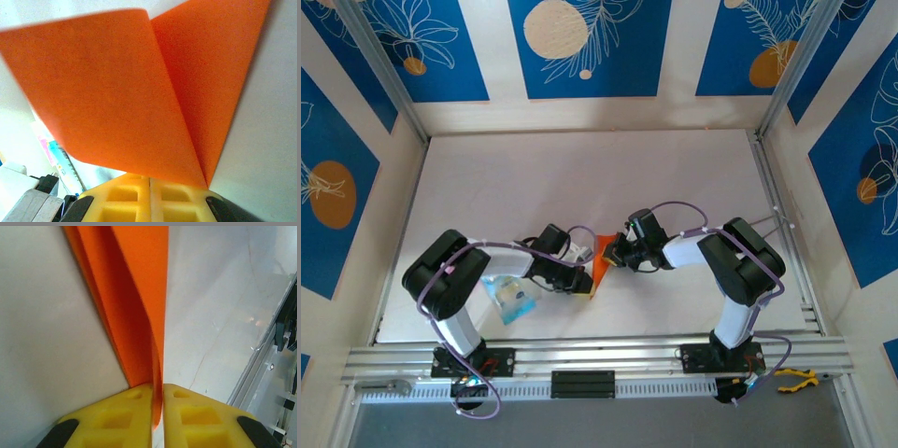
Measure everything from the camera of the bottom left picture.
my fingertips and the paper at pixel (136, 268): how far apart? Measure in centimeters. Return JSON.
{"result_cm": 5.6}
